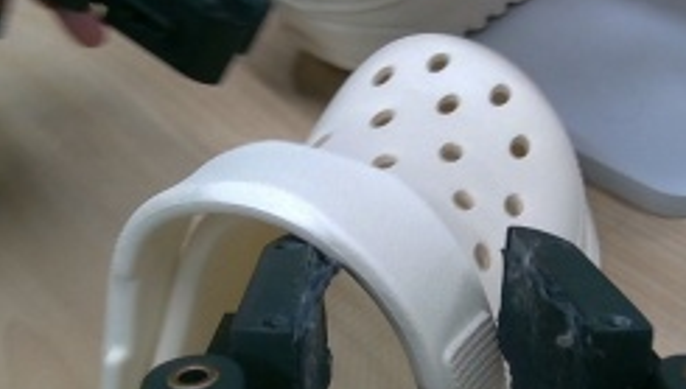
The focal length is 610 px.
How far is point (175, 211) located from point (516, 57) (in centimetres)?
22.2

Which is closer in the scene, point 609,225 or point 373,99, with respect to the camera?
point 373,99

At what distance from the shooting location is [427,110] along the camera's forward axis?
7.44 inches

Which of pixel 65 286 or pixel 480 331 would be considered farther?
pixel 65 286

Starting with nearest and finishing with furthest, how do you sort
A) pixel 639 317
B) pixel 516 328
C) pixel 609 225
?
pixel 639 317, pixel 516 328, pixel 609 225

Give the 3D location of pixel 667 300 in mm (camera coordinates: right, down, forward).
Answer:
(113, 37, 205)

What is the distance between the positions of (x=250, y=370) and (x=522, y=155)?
13.4cm

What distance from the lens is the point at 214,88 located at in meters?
0.321

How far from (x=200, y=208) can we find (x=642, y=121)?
0.208 m

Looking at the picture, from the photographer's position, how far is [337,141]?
185 mm

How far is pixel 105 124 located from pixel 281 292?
0.264 meters

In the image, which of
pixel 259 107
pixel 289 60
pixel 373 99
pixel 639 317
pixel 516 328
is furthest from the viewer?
pixel 289 60

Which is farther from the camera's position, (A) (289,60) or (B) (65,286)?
(A) (289,60)

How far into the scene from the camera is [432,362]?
89 millimetres

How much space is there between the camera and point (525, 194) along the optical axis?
0.555 ft

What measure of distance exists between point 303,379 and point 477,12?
0.252 m

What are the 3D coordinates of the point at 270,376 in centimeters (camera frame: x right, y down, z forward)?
(-0.9, 2.2, 7.2)

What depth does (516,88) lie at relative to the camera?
7.67 inches

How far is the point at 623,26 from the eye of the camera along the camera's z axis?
291 millimetres

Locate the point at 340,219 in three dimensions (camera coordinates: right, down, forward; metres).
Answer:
(0.000, 0.004, 0.093)

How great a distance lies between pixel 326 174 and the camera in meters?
0.103

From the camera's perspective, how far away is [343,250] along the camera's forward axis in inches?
3.57

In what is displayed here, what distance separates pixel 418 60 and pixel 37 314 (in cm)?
17.8
